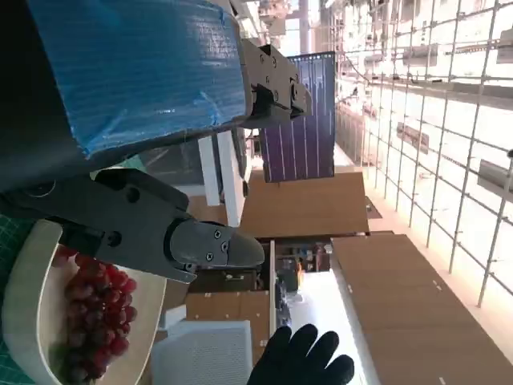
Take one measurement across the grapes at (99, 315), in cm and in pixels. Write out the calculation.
Physical span: about 7.3 cm
Endpoints: (66, 317), (136, 313)
Span in the image = sqrt((136 - 66)^2 + (317 - 313)^2) = 70 px
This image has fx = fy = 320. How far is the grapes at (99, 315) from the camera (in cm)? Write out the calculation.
Distance from the camera = focal length * physical span / span in the image = 320 * 7.3 / 70 = 33.4 cm
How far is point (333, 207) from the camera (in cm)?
342.0
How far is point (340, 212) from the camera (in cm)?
339.8
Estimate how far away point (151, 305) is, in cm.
44.4
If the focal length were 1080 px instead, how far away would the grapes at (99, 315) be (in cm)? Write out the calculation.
Distance from the camera = focal length * physical span / span in the image = 1080 * 7.3 / 70 = 112.6 cm
